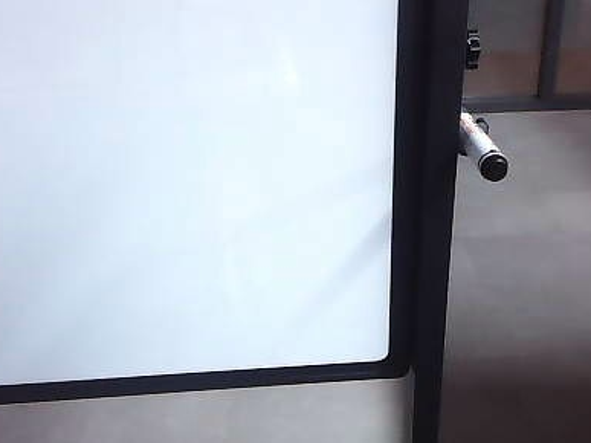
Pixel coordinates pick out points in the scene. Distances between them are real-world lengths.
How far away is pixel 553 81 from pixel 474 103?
1.054 ft

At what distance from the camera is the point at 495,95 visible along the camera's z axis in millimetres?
2837

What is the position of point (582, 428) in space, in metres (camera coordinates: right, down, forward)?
(0.558, 0.402, 1.309)

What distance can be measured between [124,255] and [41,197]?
0.062 m

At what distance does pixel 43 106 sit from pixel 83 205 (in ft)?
0.212

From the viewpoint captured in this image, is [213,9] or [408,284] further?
[408,284]

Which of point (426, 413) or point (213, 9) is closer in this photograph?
point (213, 9)

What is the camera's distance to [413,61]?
409mm

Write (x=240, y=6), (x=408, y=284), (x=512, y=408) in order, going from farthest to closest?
(x=512, y=408) → (x=408, y=284) → (x=240, y=6)

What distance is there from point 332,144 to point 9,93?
18.9 centimetres

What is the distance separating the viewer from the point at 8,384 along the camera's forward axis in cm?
50.3

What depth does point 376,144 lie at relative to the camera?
0.436 m

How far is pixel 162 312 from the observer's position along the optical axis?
48.4 cm

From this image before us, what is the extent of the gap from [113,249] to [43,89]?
10.8 cm

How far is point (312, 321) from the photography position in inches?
19.40

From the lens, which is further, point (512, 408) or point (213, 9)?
point (512, 408)

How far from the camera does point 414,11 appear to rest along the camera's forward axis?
39.8cm

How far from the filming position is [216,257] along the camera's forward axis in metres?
0.467

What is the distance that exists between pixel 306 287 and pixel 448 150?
0.137 metres

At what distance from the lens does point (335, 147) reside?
1.432ft

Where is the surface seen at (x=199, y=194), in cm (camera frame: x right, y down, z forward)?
(-6.1, -1.7, 44.7)

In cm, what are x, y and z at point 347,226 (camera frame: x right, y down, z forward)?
(3.5, 0.4, 46.1)

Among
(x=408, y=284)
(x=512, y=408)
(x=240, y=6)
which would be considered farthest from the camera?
(x=512, y=408)
